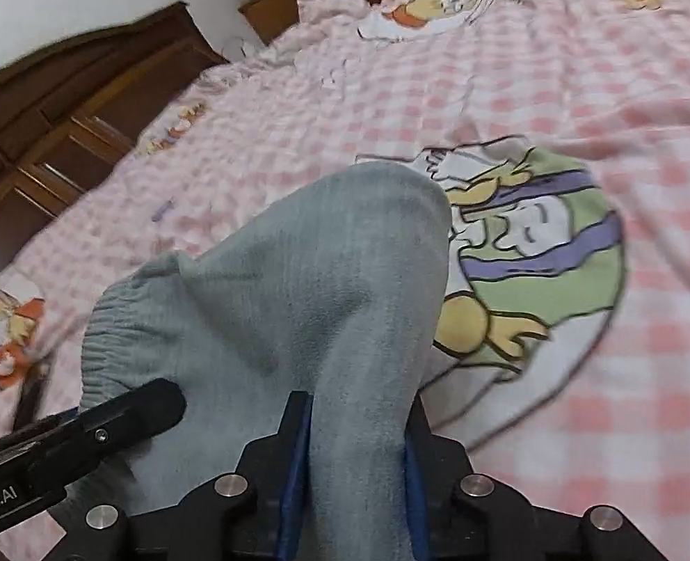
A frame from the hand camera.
i need the depth for the spot at pixel (149, 9)
Answer: 1485 mm
Compute the depth of the spot at pixel (531, 293) in camera coordinates.
Answer: 194 mm
How far do you reckon the spot at pixel (178, 404) is from the spot at pixel (531, 293)?
Answer: 166 mm
Next: depth of the spot at pixel (205, 44) minus depth of the spot at pixel (178, 404).
Answer: 1467 mm
